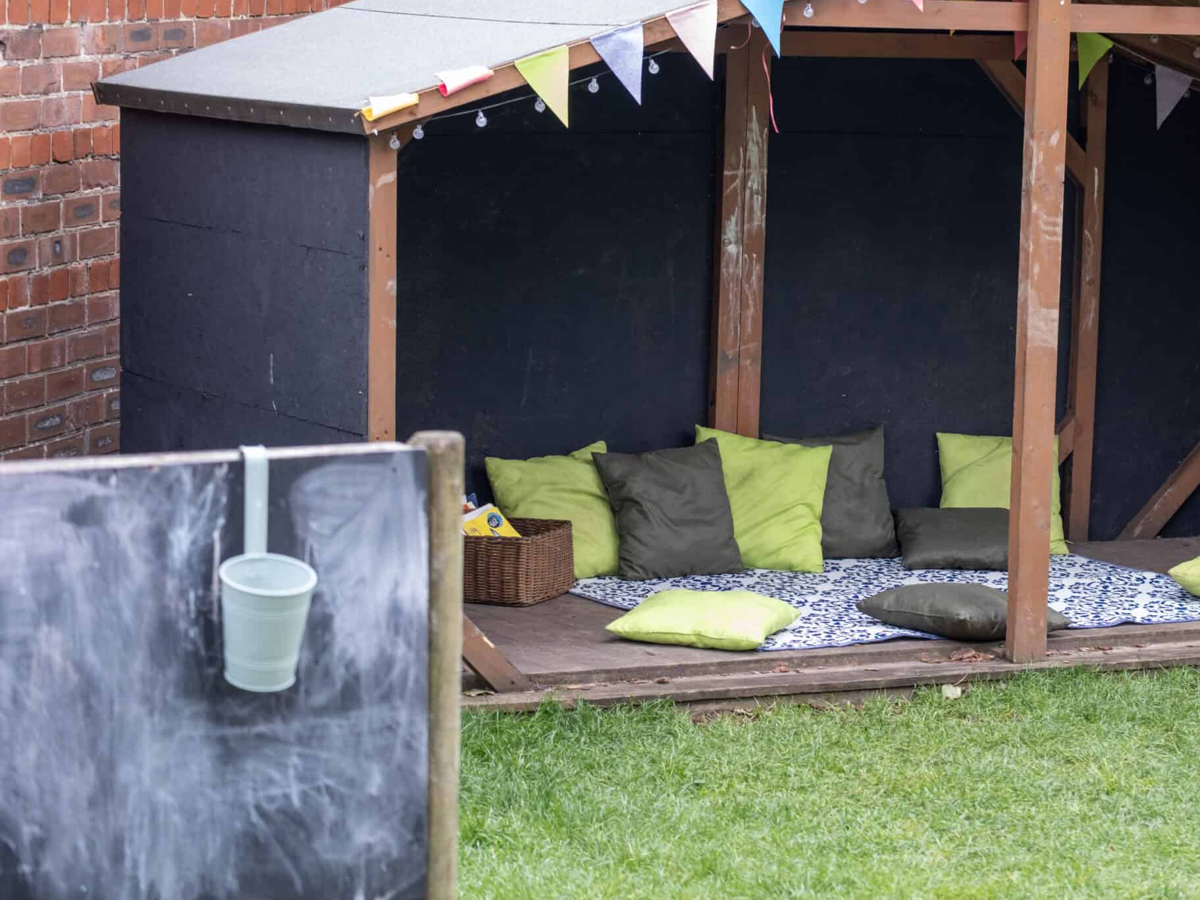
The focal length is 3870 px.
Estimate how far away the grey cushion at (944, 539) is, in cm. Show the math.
Edges: (897, 537), (1008, 539)
True size ≈ 28.8 cm
Apparent size = sqrt((1008 - 897)^2 + (539 - 537)^2) = 111 px
Distance = focal length * true size / apparent size = 3870 * 28.8 / 111 = 1004.1 cm
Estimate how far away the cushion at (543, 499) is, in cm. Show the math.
Edges: (557, 455), (576, 578)
True size ≈ 30.5 cm
Apparent size = sqrt((576 - 557)^2 + (578 - 455)^2) = 124 px
Distance = focal length * true size / apparent size = 3870 * 30.5 / 124 = 951.9 cm
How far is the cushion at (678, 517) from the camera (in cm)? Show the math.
Edges: (654, 450), (681, 577)
True size ≈ 32.3 cm
Apparent size = sqrt((681 - 654)^2 + (577 - 450)^2) = 130 px
Distance = focal length * true size / apparent size = 3870 * 32.3 / 130 = 961.5 cm
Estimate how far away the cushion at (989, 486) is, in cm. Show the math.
Edges: (940, 493), (1059, 493)
True size ≈ 31.4 cm
Apparent size = 1059 - 940 = 119 px
Distance = focal length * true size / apparent size = 3870 * 31.4 / 119 = 1021.2 cm
